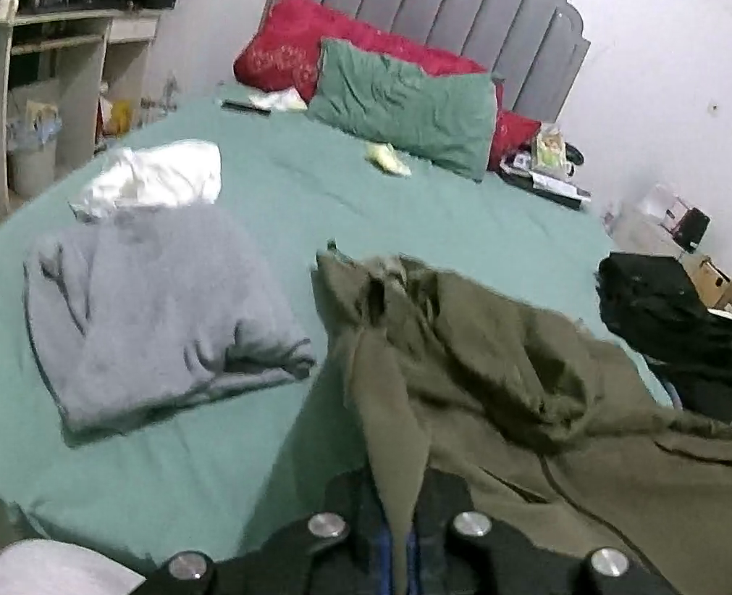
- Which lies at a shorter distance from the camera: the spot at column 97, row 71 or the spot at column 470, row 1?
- The spot at column 97, row 71
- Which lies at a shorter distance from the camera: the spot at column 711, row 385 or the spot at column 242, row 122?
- The spot at column 711, row 385
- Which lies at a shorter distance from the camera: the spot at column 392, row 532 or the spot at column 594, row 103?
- The spot at column 392, row 532
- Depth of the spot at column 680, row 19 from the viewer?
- ~1.6 metres
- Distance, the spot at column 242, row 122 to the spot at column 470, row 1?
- ~1.3 metres
